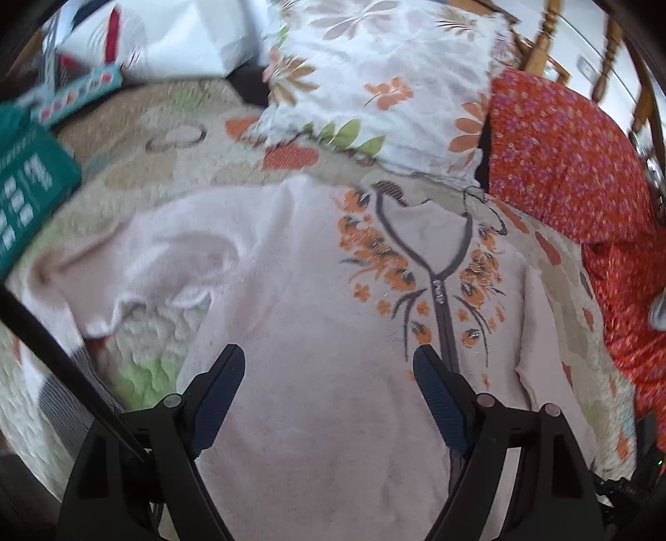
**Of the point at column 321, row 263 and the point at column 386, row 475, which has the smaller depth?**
The point at column 386, row 475

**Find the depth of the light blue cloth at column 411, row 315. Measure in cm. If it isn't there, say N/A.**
N/A

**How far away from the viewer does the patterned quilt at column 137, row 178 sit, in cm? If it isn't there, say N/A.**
25.7 cm

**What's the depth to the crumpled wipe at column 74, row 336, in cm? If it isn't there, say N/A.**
N/A

